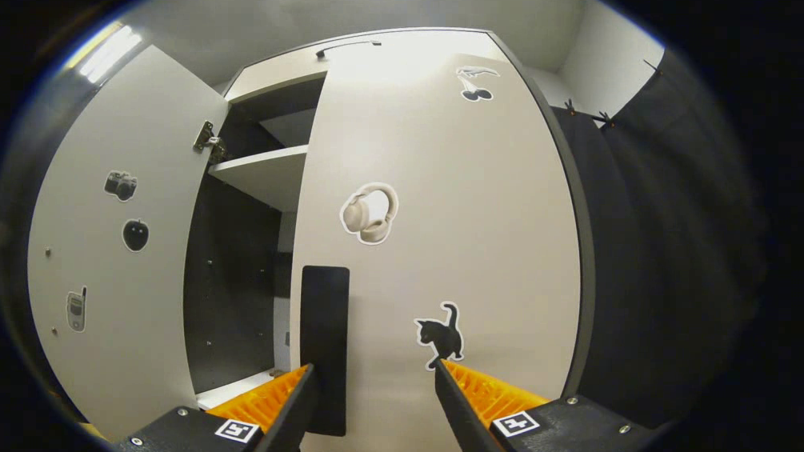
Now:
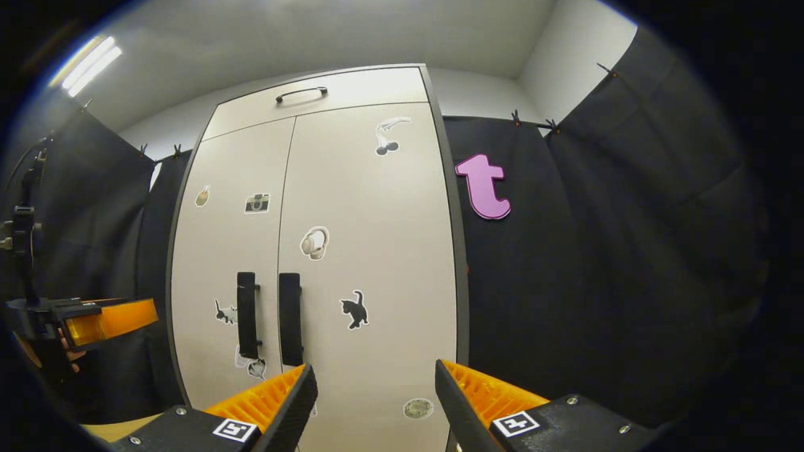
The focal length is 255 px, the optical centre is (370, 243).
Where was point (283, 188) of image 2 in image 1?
[328, 144]
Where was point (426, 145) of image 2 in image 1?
[522, 99]
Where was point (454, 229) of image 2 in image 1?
[577, 211]
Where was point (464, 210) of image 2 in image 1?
hidden
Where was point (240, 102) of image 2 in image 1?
[269, 63]
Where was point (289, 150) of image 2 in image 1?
[336, 99]
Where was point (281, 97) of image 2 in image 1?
[322, 51]
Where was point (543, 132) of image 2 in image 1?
[598, 124]
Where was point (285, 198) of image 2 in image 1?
[330, 156]
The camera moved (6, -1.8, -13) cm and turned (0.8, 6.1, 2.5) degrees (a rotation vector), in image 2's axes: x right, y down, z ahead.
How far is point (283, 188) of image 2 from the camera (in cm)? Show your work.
Same point in image 1: (328, 144)
Lens distortion: too large to triangulate
Depth ≈ 38.9 cm
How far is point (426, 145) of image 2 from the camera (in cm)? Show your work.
Same point in image 1: (522, 99)
Lens distortion: too large to triangulate
Depth ≈ 37.0 cm
